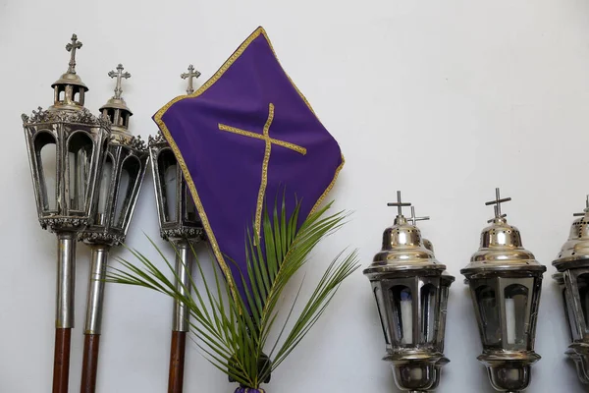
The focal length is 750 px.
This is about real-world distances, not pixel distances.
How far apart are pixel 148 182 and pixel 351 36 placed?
92 centimetres

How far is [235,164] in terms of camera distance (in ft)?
7.59

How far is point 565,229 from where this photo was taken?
257 centimetres

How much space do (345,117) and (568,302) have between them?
0.99 meters

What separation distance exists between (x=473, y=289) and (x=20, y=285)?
1.51 meters

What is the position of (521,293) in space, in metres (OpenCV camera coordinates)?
(0.68, 0.29, 2.25)

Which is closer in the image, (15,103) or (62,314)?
(62,314)

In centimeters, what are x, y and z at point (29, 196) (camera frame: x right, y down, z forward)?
(-93, 0, 264)

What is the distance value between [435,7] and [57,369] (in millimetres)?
1831

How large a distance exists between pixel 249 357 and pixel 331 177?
715 millimetres

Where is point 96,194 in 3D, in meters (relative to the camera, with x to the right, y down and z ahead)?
(-0.62, -0.01, 2.37)

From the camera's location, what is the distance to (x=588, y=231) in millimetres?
2285

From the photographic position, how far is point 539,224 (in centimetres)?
258

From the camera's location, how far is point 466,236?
2580 millimetres

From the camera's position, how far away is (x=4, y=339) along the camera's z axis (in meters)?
2.52

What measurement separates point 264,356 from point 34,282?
2.94 ft

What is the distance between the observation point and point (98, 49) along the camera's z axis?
2752 mm

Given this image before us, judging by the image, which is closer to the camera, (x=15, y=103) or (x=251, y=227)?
(x=251, y=227)

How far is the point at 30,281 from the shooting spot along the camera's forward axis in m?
2.56

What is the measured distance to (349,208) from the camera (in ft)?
8.64
